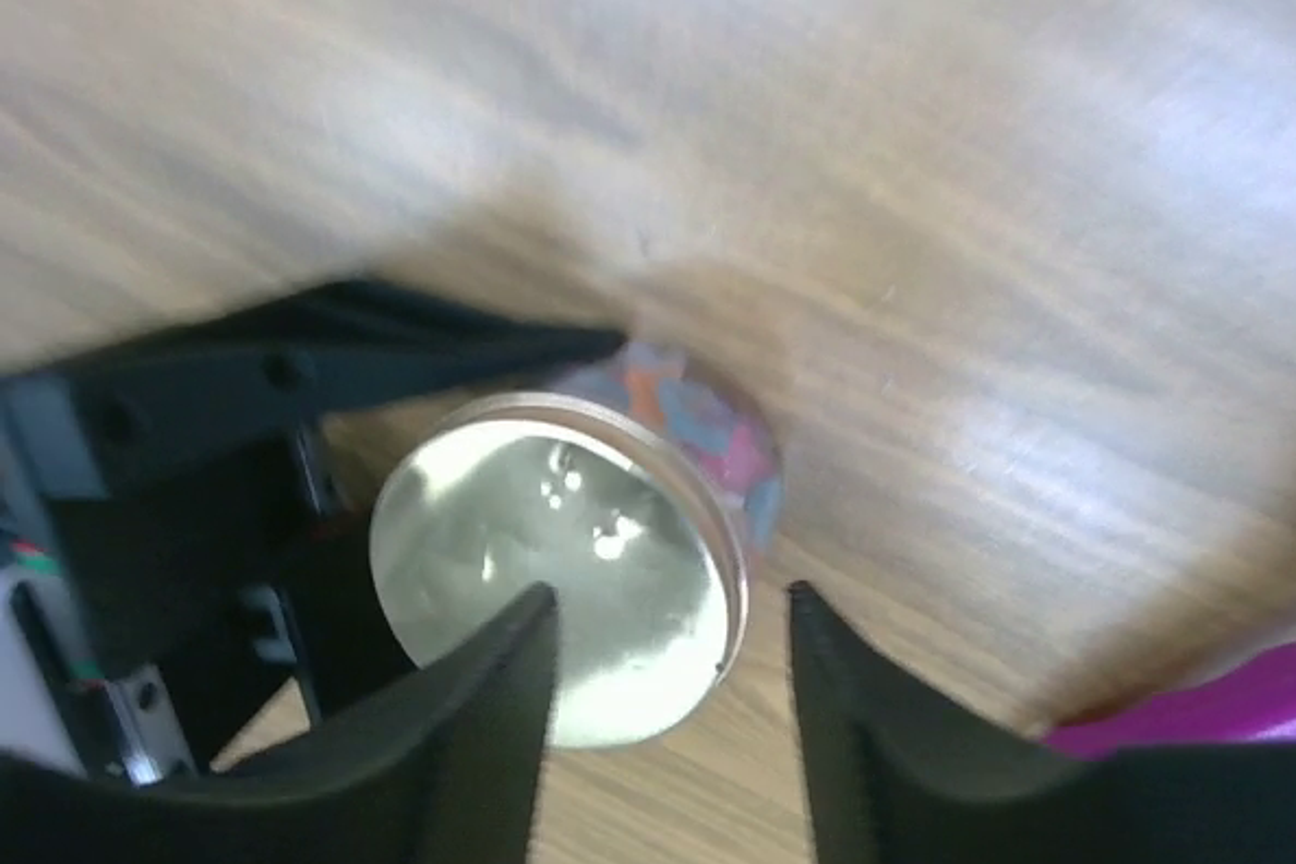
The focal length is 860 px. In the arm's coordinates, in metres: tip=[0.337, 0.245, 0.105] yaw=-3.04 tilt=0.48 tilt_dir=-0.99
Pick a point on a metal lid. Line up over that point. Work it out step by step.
Metal lid: pixel (546, 487)
Spot straight below the gripper: (700, 536)
Gap right in the picture ~ -0.031 m
Gap up in the picture ~ 0.008 m
Picture right, in the arm's axes = (cos(yaw), sin(yaw)) = (cos(-3.04), sin(-3.04)) = (-0.995, -0.101)
Picture up, in the arm's axes = (-sin(yaw), cos(yaw)) = (0.101, -0.995)
Move = gap right * picture right + gap up * picture up = -0.031 * (-0.995, -0.101) + 0.008 * (0.101, -0.995) = (0.032, -0.005) m
Goal = tip + move = (0.337, 0.245) + (0.032, -0.005) = (0.369, 0.240) m
Length of the move = sqrt(0.032**2 + (-0.005)**2) = 0.032 m
Lined up to begin with (within 0.02 m)? 0.032 >= 0.02, so no
